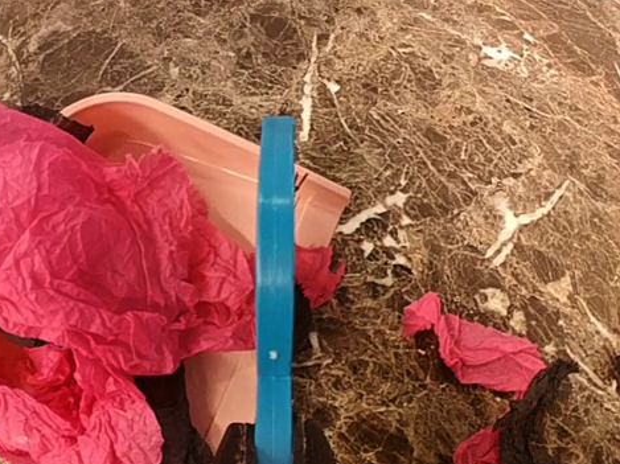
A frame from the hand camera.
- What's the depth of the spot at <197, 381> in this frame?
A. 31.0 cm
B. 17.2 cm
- B
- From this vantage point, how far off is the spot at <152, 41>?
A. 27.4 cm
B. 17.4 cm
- A
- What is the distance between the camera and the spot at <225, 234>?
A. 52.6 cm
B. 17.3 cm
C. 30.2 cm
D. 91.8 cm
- B
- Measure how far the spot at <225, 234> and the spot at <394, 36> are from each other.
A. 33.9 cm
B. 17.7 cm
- B
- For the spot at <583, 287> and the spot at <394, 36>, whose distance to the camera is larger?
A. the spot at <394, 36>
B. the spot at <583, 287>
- A
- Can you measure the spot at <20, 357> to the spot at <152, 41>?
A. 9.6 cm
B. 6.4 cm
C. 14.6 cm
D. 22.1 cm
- D
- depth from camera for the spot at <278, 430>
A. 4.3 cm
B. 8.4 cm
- B
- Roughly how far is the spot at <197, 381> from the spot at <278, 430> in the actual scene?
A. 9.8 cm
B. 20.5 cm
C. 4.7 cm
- A
